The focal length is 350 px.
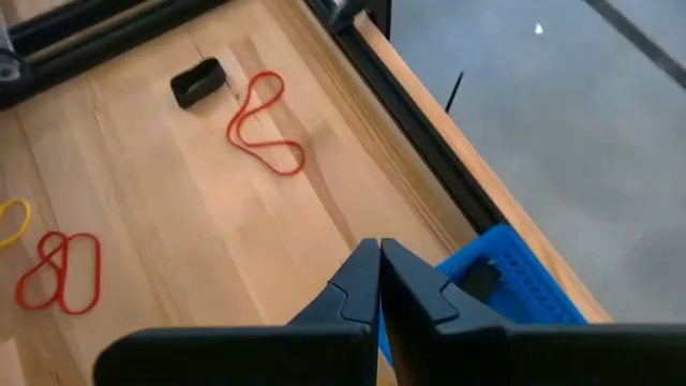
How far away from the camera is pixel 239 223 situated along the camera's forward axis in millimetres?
298

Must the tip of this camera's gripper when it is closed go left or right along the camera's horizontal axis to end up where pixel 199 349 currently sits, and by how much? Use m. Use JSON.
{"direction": "left", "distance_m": 0.025}

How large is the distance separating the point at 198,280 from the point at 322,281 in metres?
0.10

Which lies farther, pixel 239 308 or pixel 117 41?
pixel 117 41

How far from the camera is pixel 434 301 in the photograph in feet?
0.21

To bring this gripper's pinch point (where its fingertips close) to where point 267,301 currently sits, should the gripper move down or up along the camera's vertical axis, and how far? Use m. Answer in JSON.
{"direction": "down", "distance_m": 0.067}

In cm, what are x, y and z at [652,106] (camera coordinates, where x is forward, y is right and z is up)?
(124.8, 109.8, 31.7)

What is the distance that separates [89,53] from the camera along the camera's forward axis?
35.1 cm

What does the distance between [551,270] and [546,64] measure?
4.402ft

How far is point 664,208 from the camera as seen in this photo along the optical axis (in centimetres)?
113.7

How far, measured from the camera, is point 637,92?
49.91 inches

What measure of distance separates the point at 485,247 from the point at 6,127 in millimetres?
455

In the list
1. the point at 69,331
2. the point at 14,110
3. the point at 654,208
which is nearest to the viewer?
the point at 69,331

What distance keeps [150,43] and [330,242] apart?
0.952 feet

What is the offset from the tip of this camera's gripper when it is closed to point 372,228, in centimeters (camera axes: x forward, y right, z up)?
(18.1, 0.9, -1.1)

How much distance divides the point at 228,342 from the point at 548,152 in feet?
4.57

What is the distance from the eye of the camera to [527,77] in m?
1.32

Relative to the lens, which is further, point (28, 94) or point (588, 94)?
point (588, 94)

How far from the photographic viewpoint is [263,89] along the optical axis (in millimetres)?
339

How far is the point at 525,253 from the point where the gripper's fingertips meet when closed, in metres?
0.15

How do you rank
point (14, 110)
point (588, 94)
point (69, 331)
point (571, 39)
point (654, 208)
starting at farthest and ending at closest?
point (571, 39)
point (588, 94)
point (654, 208)
point (14, 110)
point (69, 331)

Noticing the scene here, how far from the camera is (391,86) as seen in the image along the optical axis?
31.8 cm

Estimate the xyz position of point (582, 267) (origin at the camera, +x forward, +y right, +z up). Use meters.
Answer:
(1.098, 0.743, -0.234)

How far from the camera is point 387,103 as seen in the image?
31.9 centimetres

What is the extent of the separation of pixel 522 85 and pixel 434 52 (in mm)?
358

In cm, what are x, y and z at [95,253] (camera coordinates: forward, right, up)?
(29.5, -21.7, -5.1)

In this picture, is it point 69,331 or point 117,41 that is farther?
point 117,41
